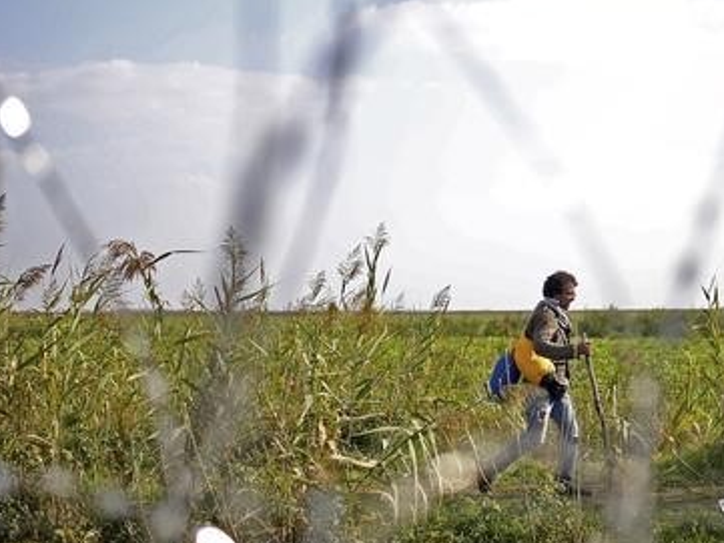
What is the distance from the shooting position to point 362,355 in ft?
18.1

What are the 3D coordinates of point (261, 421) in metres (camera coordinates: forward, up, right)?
(5.13, -0.56, -0.37)

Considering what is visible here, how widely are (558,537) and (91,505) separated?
179 centimetres

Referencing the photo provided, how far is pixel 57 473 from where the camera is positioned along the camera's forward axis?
17.4 ft

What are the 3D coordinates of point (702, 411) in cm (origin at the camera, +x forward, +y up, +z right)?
(741, -80, 192)

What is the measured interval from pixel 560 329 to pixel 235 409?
332 cm

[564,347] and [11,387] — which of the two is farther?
[564,347]

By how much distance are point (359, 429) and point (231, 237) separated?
4043 millimetres

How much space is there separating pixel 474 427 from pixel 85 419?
78.2 inches

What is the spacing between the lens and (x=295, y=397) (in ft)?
17.4

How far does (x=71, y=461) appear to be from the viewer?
5446mm

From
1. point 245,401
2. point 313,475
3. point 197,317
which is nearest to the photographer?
point 245,401

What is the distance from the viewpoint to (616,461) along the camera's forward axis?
19.7 feet

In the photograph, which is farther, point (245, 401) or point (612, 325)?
point (245, 401)

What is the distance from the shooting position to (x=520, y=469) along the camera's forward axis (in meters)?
6.92

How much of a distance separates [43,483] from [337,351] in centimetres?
123

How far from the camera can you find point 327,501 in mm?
5031

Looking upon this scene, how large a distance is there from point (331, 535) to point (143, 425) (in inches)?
38.3

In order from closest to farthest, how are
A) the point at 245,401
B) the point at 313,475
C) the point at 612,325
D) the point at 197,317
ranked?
the point at 612,325, the point at 245,401, the point at 313,475, the point at 197,317

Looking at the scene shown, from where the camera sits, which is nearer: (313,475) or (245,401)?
(245,401)

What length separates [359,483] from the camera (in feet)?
16.9

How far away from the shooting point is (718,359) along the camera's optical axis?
24.7 ft

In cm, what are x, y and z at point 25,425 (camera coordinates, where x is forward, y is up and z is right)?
(555, -61, -133)
